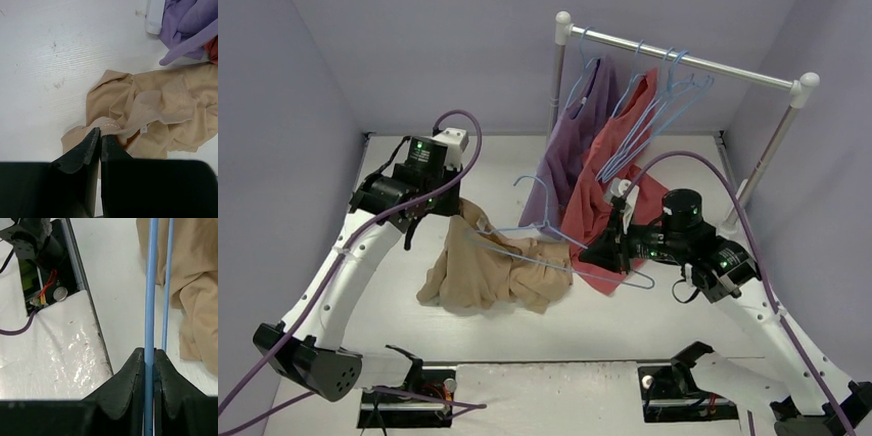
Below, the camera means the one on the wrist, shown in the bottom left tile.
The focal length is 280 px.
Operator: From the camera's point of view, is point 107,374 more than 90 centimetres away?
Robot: no
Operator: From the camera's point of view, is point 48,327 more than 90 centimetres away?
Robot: no
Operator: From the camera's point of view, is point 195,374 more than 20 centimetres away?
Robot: yes
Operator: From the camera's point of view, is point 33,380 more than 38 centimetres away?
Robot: yes
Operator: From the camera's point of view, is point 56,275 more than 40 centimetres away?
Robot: yes
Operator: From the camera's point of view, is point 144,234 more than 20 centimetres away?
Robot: yes
